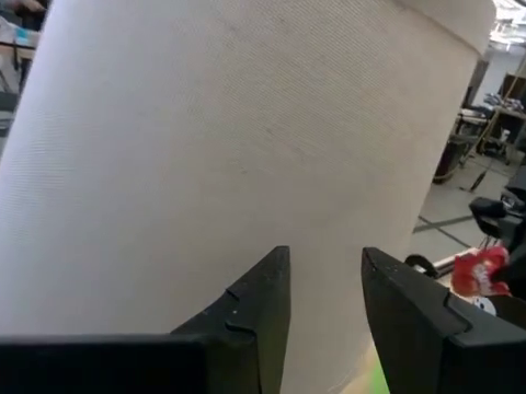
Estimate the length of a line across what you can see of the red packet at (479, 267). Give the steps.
True size ≈ 5.2 cm
Endpoints: (479, 251), (480, 295)
Apparent size = √((480 − 479)² + (295 − 251)²) = 44 px
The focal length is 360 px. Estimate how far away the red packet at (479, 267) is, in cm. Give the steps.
Depth = focal length × true size / apparent size = 360 × 5.2 / 44 = 42.5 cm
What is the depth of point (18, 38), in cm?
216.8
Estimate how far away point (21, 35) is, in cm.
218.1
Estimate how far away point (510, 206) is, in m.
0.451
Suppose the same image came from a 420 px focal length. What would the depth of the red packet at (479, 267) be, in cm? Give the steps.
Depth = focal length × true size / apparent size = 420 × 5.2 / 44 = 49.6 cm
